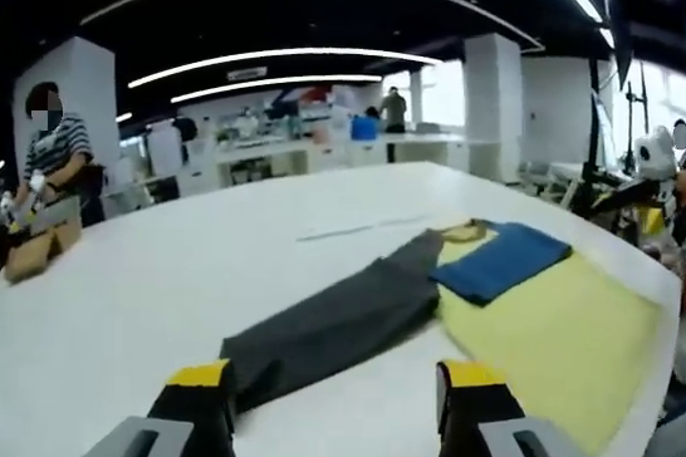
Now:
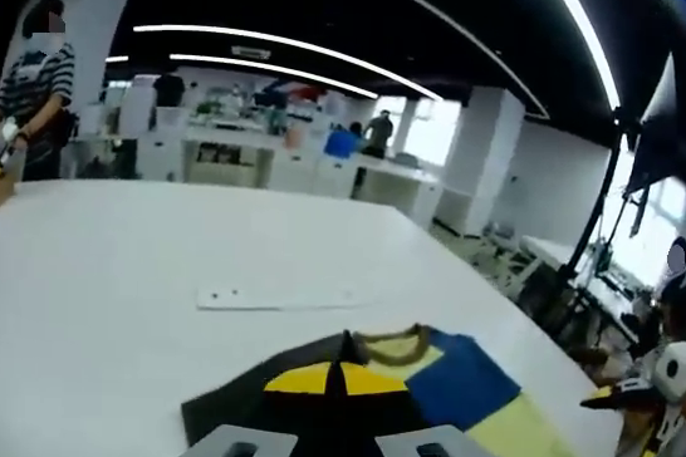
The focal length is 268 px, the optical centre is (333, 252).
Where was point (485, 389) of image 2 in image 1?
[539, 249]
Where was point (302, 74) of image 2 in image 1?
[303, 79]
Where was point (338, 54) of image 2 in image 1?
[328, 50]
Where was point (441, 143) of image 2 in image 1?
[456, 106]
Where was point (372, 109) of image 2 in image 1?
[380, 91]
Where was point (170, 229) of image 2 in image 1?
[250, 210]
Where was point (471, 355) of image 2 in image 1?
[522, 232]
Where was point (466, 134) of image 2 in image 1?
[474, 87]
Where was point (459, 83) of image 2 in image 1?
[450, 41]
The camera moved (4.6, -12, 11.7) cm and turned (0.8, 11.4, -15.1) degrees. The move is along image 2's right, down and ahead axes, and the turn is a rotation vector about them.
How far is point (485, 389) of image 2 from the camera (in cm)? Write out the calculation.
Same point in image 1: (539, 249)
Lens distortion: too large to triangulate
Estimated depth ≈ 31.4 cm
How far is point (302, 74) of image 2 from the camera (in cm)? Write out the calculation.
Same point in image 1: (303, 79)
Lens distortion: too large to triangulate
Estimated depth ≈ 521.7 cm
